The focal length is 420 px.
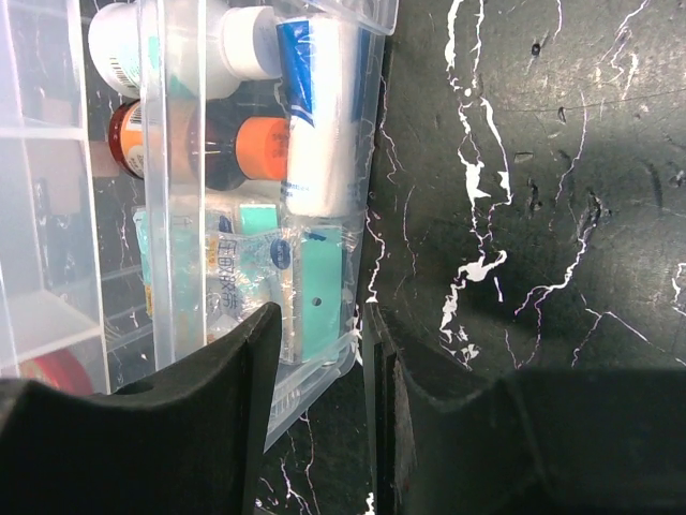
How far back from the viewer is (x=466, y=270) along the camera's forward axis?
7.44 inches

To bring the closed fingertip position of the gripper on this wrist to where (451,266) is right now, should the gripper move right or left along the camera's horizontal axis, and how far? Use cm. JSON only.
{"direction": "right", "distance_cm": 5.7}

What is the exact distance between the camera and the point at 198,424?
0.062 metres

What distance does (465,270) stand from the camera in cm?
18.9

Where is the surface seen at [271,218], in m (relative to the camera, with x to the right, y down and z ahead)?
(-0.035, -0.021, 0.202)

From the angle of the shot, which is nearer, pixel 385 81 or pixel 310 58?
pixel 310 58

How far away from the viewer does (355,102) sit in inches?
7.14

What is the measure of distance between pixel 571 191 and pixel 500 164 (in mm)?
29

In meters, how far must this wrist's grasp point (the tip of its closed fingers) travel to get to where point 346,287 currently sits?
0.070

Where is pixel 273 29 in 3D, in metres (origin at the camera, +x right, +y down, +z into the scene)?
(-0.029, -0.098, 0.176)

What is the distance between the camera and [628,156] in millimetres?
149

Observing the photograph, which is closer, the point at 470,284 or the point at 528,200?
the point at 528,200

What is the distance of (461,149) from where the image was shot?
17.7 centimetres

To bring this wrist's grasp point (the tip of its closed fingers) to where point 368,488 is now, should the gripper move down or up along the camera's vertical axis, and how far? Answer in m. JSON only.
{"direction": "down", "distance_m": 0.119}

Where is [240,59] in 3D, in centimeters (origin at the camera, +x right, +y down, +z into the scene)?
(-4.3, -8.5, 17.6)

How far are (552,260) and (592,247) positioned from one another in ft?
0.049

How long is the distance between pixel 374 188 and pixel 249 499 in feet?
0.471

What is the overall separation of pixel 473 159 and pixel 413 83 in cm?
4.2

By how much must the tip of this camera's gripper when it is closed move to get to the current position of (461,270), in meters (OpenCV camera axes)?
(0.061, -0.013, 0.041)

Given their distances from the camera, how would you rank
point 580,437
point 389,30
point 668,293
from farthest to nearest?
1. point 389,30
2. point 668,293
3. point 580,437

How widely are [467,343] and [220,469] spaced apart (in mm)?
147

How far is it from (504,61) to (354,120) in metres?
0.064

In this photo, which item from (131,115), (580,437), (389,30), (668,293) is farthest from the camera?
(131,115)

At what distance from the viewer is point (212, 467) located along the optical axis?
6.9 centimetres

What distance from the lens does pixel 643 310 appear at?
0.158 meters

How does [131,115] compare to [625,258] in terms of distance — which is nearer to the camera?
[625,258]

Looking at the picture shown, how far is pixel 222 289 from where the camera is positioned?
0.207 meters
